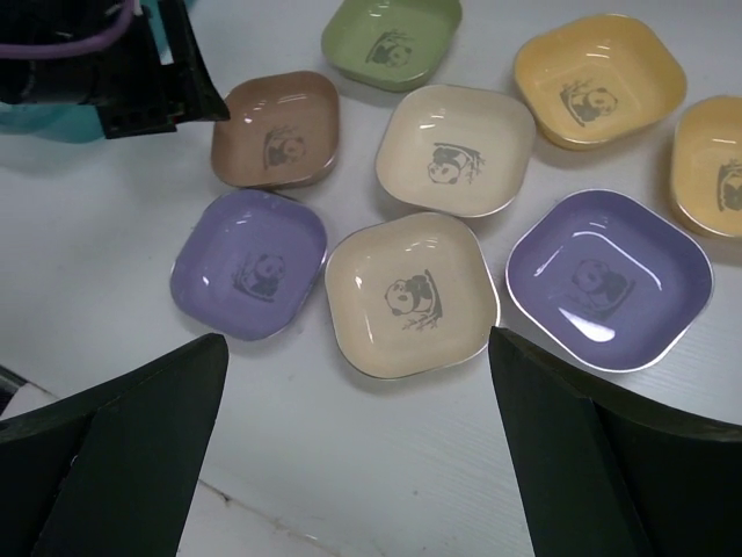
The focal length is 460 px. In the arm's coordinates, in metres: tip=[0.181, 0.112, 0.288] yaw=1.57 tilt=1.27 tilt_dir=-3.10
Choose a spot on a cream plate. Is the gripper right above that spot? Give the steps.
Cream plate: pixel (410, 289)
Where the gripper would land: (419, 421)
Offset right in the image ≈ -0.001 m
Offset up in the image ≈ 0.120 m
Image right, in the arm's axes = (cos(yaw), sin(yaw)) = (cos(1.57), sin(1.57)) = (0.001, 1.000)
Image up, in the arm's axes = (-sin(yaw), cos(yaw)) = (-1.000, 0.001)
Move = offset right * image right + offset up * image up = -0.001 * (0.001, 1.000) + 0.120 * (-1.000, 0.001) = (-0.120, -0.001) m
Goal = tip + move = (0.181, 0.112) + (-0.120, -0.001) = (0.061, 0.111) m
Distance to move = sqrt((-0.120)^2 + (-0.001)^2) = 0.120 m
Lined up (within 0.02 m)? 0.120 >= 0.02, so no
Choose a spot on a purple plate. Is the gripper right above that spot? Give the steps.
Purple plate: pixel (604, 273)
Where the gripper would land: (419, 421)
Offset right in the image ≈ 0.174 m
Offset up in the image ≈ 0.121 m
Image right, in the arm's axes = (cos(yaw), sin(yaw)) = (cos(1.57), sin(1.57)) = (0.001, 1.000)
Image up, in the arm's axes = (-sin(yaw), cos(yaw)) = (-1.000, 0.001)
Move = offset right * image right + offset up * image up = 0.174 * (0.001, 1.000) + 0.121 * (-1.000, 0.001) = (-0.121, 0.174) m
Goal = tip + move = (0.181, 0.112) + (-0.121, 0.174) = (0.060, 0.286) m
Distance to move = sqrt((-0.121)^2 + 0.174^2) = 0.212 m
Lined up (within 0.02 m)? 0.212 >= 0.02, so no
